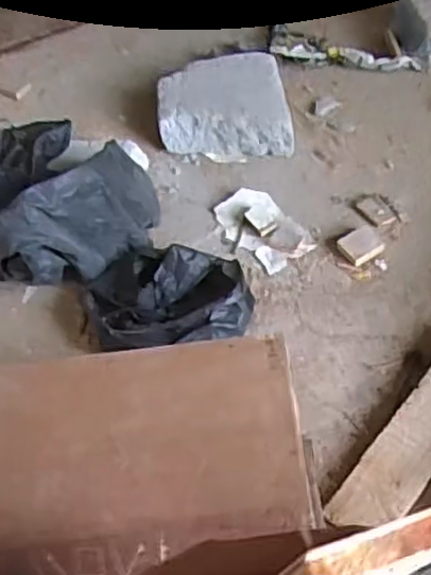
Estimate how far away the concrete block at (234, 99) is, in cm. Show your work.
Edges: (156, 107), (289, 107)
Real size ~ 21.1 cm
Size in the image = 289 - 156 = 133 px
Focal length ~ 660 px
Distance = focal length * real size / size in the image = 660 * 21.1 / 133 = 104.7 cm
